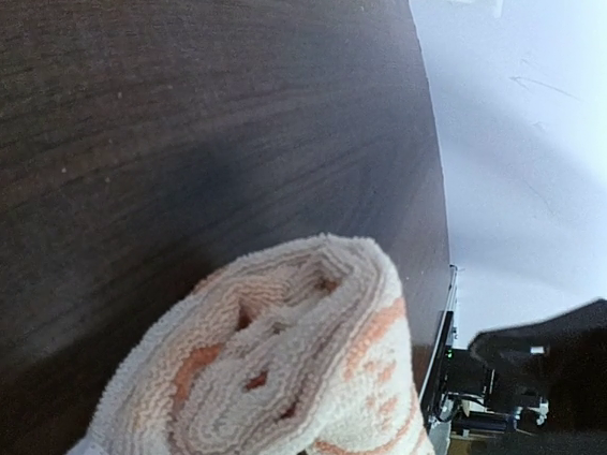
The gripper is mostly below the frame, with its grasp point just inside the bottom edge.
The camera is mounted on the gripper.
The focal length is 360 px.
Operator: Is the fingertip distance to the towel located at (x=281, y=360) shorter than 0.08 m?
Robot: Yes.
